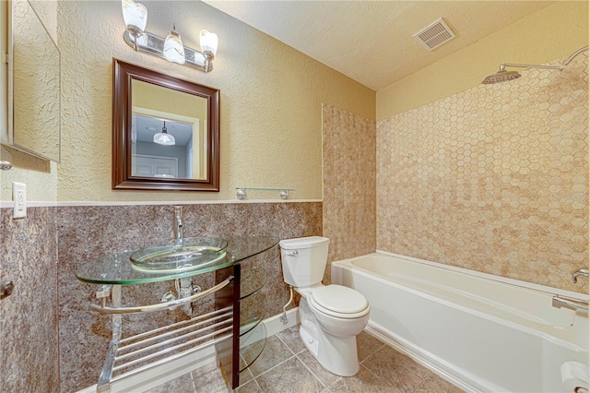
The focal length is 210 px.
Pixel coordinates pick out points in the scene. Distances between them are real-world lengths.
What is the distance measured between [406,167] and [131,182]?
2.41 metres

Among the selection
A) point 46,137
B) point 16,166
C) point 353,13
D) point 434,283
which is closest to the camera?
point 16,166

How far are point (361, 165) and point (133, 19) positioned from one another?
215cm

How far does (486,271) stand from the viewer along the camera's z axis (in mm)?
1703

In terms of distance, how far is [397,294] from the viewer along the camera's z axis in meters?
1.59

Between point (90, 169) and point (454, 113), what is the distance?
108 inches

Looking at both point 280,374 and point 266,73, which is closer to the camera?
point 280,374

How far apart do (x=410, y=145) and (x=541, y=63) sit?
0.99 meters

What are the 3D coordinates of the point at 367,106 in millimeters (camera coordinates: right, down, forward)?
(862, -1071, 2447)

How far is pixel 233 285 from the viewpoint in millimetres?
1148

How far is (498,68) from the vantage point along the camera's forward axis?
165 centimetres

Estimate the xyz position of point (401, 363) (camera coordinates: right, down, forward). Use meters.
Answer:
(0.74, 1.15, 1.42)

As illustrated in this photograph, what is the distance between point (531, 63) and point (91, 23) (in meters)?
2.87

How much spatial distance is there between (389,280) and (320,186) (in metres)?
1.00

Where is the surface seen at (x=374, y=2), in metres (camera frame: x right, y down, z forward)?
(0.56, -1.36, 1.44)

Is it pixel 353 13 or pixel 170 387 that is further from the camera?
pixel 353 13

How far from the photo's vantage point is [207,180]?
4.62 feet

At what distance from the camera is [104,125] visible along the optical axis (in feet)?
3.68

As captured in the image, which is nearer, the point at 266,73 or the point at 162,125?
the point at 162,125

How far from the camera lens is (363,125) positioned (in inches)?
93.7

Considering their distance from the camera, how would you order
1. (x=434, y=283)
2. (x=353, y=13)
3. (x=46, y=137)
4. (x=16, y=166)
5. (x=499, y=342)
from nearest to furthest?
(x=16, y=166) < (x=46, y=137) < (x=499, y=342) < (x=353, y=13) < (x=434, y=283)

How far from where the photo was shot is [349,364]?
131cm

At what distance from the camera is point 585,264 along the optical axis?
132 cm
